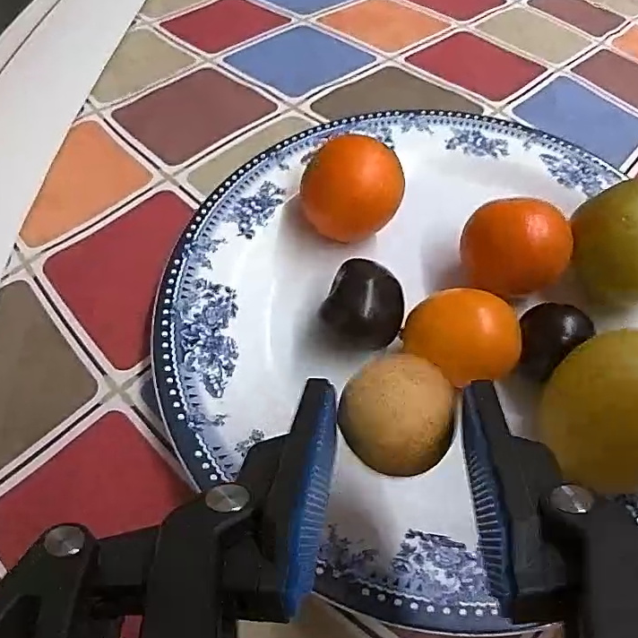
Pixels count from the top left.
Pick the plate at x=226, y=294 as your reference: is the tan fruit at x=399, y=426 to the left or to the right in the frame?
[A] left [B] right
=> [B] right
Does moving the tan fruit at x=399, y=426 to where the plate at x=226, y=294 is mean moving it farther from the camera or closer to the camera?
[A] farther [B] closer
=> [A] farther
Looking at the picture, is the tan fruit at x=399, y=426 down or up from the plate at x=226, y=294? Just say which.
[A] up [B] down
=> [B] down
